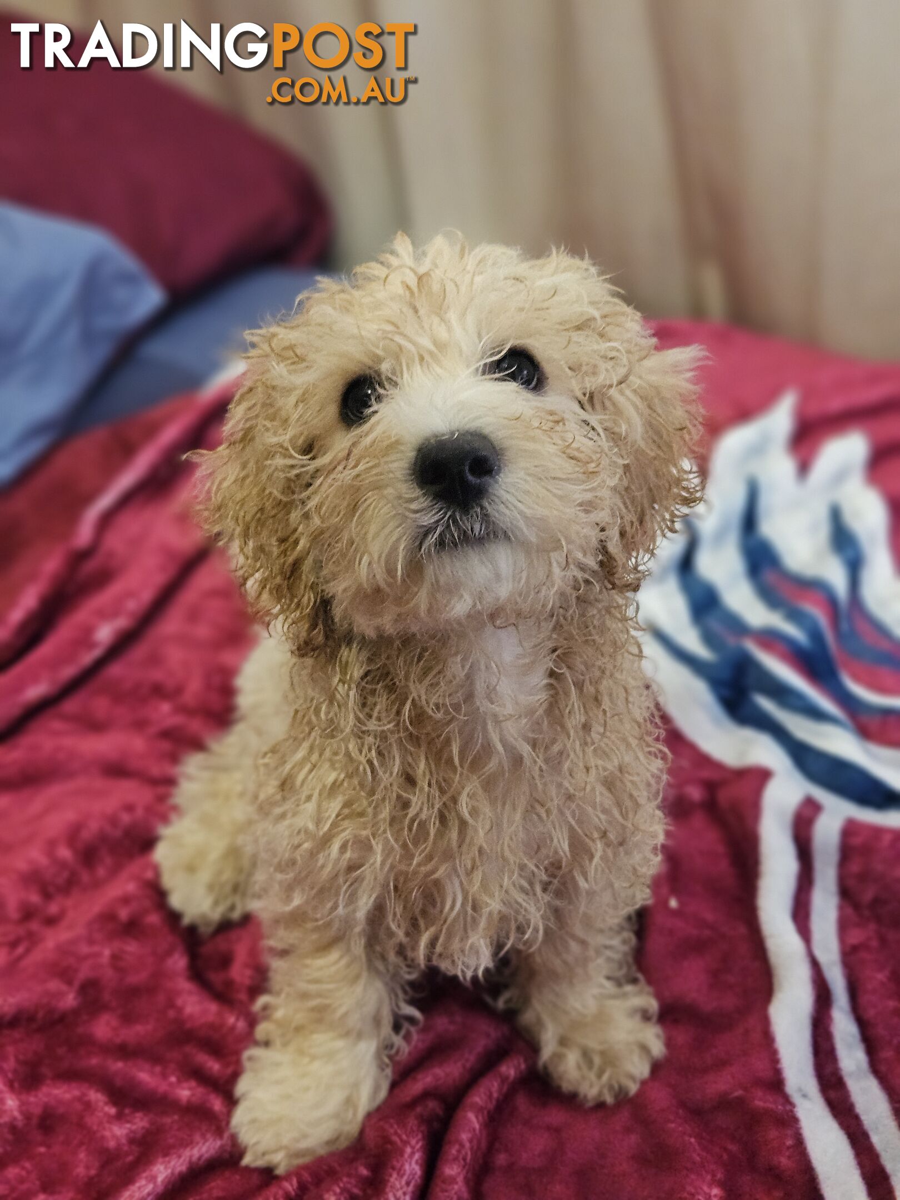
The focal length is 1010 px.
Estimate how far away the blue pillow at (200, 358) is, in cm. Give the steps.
Edge pixels: (68, 430), (315, 271)
Physical size ≈ 22.4 cm
Apparent size = √((315 − 68)² + (430 − 271)²) = 294 px
Distance = focal length × physical size ÷ apparent size = 1010 × 22.4 ÷ 294 = 77.0 cm
